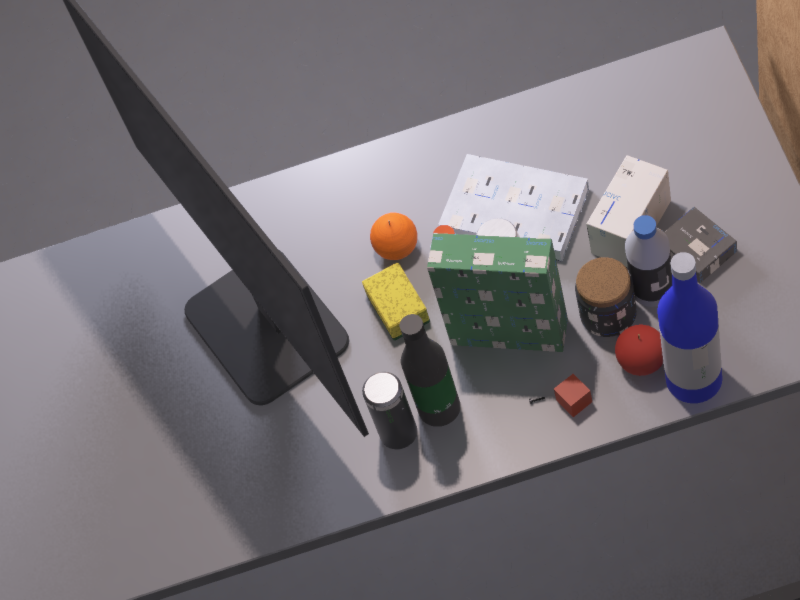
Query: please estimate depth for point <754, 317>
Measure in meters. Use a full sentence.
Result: Point <754, 317> lies at roughly 2.69 m from the camera.
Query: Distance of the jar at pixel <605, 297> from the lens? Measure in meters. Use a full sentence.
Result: Along the camera's viewing axis, the jar at pixel <605, 297> is 2.63 m out.
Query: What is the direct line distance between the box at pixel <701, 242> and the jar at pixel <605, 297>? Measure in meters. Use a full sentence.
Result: The distance from the box at pixel <701, 242> to the jar at pixel <605, 297> is 0.19 m.
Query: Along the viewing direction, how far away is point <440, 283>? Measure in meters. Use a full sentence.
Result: The range from the camera to point <440, 283> is 2.60 m.
